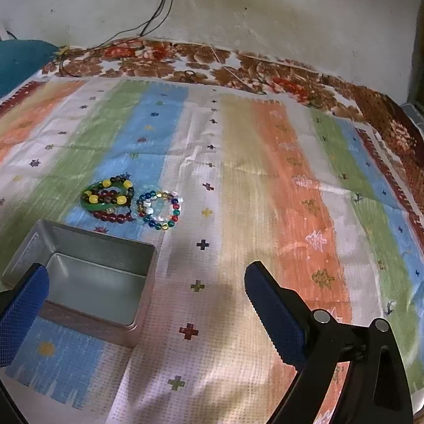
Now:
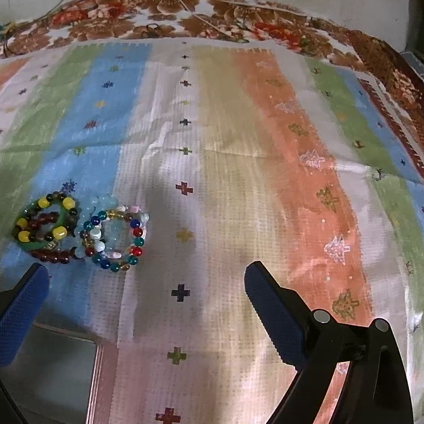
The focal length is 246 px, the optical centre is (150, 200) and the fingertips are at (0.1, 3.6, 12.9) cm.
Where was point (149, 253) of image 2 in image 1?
[181, 222]
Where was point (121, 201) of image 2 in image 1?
[165, 189]
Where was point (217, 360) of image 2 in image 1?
[226, 290]
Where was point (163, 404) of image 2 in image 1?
[185, 321]
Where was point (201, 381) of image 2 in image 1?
[214, 306]
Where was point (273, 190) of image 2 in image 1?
[269, 197]
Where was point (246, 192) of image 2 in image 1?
[250, 195]
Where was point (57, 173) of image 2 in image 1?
[116, 167]
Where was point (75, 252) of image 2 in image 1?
[131, 214]
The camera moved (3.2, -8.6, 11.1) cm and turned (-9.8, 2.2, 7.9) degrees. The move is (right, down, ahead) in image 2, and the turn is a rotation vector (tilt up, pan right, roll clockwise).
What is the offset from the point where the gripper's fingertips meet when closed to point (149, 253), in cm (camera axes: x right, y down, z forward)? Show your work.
Same point in image 1: (181, 222)
Lens distortion: small
Corrected for the turn = (181, 222) rotated by (9.8, -2.2, -7.9) degrees = (171, 176)
Shift in y = 176 − 253 = -77 px
Pixels from centre = 176 − 200 = -24 px
Depth = (focal length × move down − pixels from centre × move ahead) ÷ shift = (246 × (-8.6) − (-24) × 11.1) ÷ (-77) = (-2115.6 − (-266.4)) ÷ (-77) = -1849.2 ÷ (-77) = 24.0 cm
Right of the camera ≈ -0.2 cm
Down from the camera ≈ 5.3 cm
Offset = (right, down, depth) − fingertips = (-0.2, 5.3, 24.0) − (0.1, 3.6, 12.9) = (-0.3, 1.7, 11.1) cm
If I closed now, would that point be between the fingertips? no
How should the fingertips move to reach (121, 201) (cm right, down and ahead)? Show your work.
Same point in image 1: (165, 189)
Lens distortion: small
Corrected for the turn = (165, 189) rotated by (9.8, -2.2, -7.9) degrees = (151, 145)
Shift in y = 145 − 201 = -56 px
Pixels from centre = 145 − 200 = -55 px
Depth = (focal length × move down − pixels from centre × move ahead) ÷ shift = (246 × (-8.6) − (-55) × 11.1) ÷ (-56) = (-2115.6 − (-610.5)) ÷ (-56) = -1505.1 ÷ (-56) = 26.9 cm
Right of the camera = (x − centre x) × depth ÷ focal length = (121 − 150) × 26.9 ÷ 246 = -3.2 cm
Down from the camera = (y − centre y) × depth ÷ focal length = (201 − 200) × 26.9 ÷ 246 = 0.1 cm
Offset = (right, down, depth) − fingertips = (-3.2, 0.1, 26.9) − (0.1, 3.6, 12.9) = (-3.3, -3.5, 14.0) cm
If I closed now, would that point be between the fingertips? no
